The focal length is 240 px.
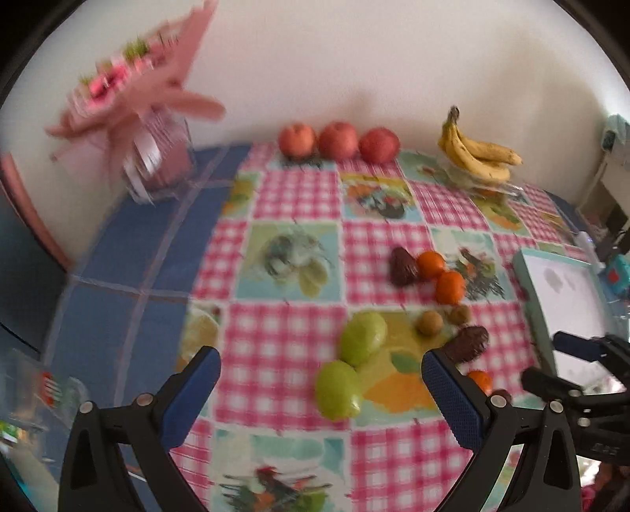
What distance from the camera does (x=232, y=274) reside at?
0.260 metres

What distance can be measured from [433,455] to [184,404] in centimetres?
20.7

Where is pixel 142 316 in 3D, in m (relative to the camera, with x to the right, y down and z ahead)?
(-0.205, 0.046, 0.225)

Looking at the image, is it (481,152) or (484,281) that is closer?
(484,281)

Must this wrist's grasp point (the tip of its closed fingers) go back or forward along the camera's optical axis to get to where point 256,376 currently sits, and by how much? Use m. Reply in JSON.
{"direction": "forward", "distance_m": 0.069}

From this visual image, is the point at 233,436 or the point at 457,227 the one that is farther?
the point at 457,227

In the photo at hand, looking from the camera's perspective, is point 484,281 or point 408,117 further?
point 408,117

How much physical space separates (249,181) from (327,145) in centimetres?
14.8

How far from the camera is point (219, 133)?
0.432 metres

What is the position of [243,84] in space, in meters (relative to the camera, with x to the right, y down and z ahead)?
(-0.148, -0.381, 0.348)

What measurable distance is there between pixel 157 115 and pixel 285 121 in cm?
27.1

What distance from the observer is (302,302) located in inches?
9.58

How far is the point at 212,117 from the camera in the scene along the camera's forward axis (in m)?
0.239

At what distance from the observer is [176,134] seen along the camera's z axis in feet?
0.844

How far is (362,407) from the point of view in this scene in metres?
0.186

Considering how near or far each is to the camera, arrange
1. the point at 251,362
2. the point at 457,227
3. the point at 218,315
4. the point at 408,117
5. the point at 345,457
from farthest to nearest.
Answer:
1. the point at 408,117
2. the point at 457,227
3. the point at 218,315
4. the point at 251,362
5. the point at 345,457

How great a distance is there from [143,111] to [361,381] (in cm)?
36.8

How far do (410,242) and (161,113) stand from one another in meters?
0.382

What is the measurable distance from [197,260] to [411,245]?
268 millimetres

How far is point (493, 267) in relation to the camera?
0.277 m

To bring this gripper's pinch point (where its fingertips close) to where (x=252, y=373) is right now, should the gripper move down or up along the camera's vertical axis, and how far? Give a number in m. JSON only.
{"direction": "down", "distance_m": 0.052}

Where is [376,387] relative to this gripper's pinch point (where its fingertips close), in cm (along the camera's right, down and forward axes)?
(5.2, 6.3, 6.6)

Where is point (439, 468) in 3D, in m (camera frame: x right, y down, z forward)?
(0.108, 0.171, 0.145)

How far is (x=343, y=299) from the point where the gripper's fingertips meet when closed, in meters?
0.119

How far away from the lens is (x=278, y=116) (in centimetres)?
40.9

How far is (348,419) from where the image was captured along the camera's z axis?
180 mm

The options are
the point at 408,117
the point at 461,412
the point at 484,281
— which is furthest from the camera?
the point at 408,117
